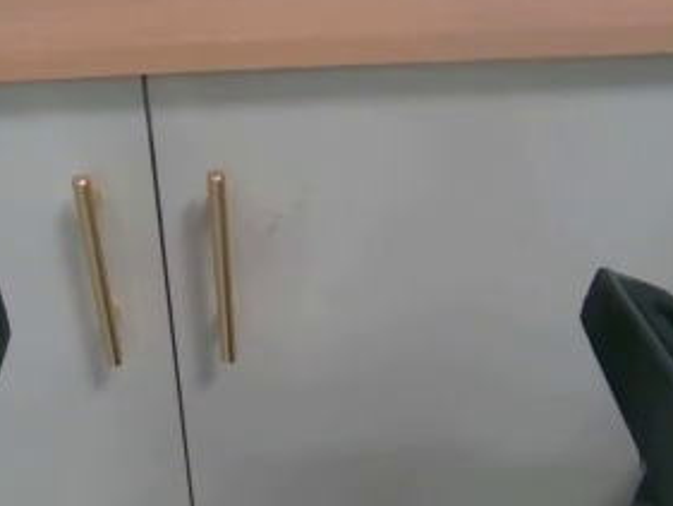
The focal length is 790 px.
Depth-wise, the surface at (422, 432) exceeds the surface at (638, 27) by 7 in.
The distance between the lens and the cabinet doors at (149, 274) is 20 in.
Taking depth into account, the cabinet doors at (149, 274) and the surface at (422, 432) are 10 in apart.
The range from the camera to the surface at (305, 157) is 19 in.
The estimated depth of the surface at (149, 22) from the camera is 18 in.
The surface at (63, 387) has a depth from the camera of 22 in.
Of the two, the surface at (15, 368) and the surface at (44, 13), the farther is the surface at (15, 368).
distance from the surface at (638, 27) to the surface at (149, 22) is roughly 10 in
